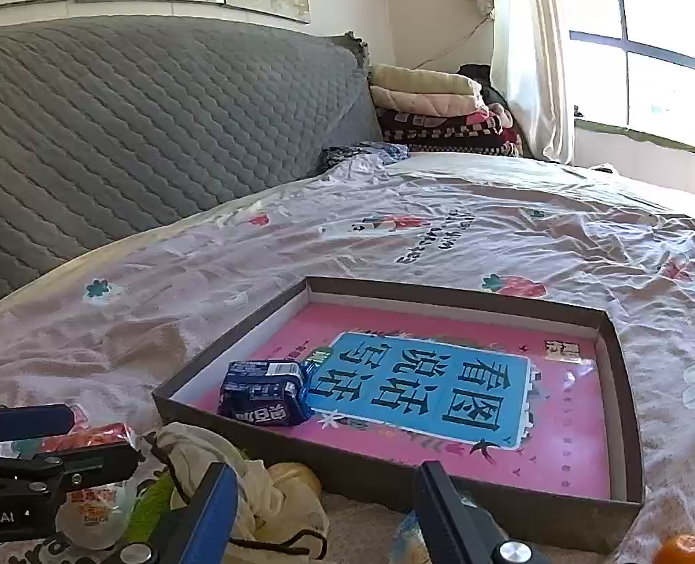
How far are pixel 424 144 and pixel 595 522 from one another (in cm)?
194.9

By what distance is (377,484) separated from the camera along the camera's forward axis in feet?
0.641

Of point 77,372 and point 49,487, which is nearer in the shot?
point 49,487

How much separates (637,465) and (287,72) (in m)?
1.461

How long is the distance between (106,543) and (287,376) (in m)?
0.160

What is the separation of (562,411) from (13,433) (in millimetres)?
348

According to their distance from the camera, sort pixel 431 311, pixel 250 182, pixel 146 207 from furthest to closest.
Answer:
pixel 250 182 > pixel 146 207 > pixel 431 311

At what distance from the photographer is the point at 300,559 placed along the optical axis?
0.132 meters

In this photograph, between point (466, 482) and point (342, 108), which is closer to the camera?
point (466, 482)

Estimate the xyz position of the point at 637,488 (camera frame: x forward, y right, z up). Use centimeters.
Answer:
(15.3, 14.6, -9.3)

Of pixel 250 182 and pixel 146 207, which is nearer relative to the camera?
pixel 146 207

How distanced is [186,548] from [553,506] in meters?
0.164

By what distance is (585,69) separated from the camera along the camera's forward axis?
102.81 inches

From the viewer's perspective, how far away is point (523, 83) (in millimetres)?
2234

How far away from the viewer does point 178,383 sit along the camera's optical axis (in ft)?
0.926

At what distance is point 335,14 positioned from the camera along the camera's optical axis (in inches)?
77.20

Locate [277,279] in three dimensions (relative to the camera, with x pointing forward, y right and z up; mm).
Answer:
(492, -82, 3)

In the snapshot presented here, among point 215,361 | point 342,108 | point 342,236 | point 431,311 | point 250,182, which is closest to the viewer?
point 215,361

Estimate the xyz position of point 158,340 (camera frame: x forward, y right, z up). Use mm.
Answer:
(382, -186, -52)

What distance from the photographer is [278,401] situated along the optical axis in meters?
0.260

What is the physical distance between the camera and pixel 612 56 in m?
2.480

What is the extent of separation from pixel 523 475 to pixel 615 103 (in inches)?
137.02

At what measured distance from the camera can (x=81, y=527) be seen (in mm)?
159
